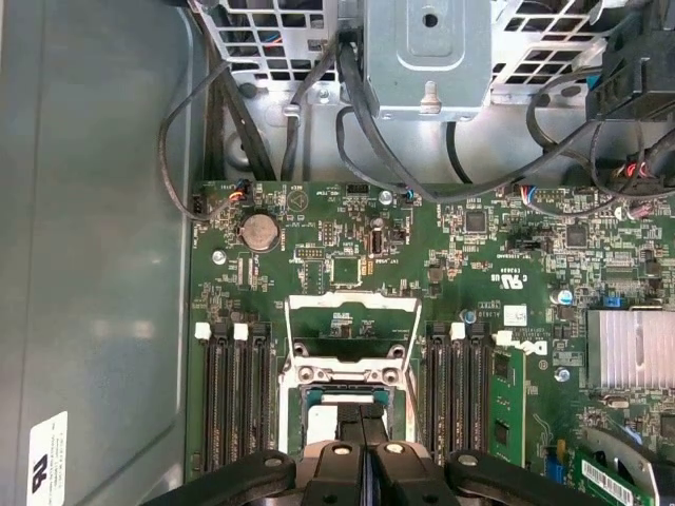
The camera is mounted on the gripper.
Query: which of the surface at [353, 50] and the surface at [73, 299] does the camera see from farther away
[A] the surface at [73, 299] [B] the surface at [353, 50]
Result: [B]
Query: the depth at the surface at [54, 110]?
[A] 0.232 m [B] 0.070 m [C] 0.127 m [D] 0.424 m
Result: [C]
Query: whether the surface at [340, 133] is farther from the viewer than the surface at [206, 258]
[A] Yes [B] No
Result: [B]
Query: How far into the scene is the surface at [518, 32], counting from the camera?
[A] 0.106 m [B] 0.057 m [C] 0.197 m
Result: [C]
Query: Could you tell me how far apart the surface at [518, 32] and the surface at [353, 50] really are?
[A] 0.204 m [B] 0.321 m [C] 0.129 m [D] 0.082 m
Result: [D]
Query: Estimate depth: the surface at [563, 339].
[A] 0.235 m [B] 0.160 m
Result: [A]
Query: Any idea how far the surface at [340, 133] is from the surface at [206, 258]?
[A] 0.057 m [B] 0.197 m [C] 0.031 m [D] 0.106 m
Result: [D]
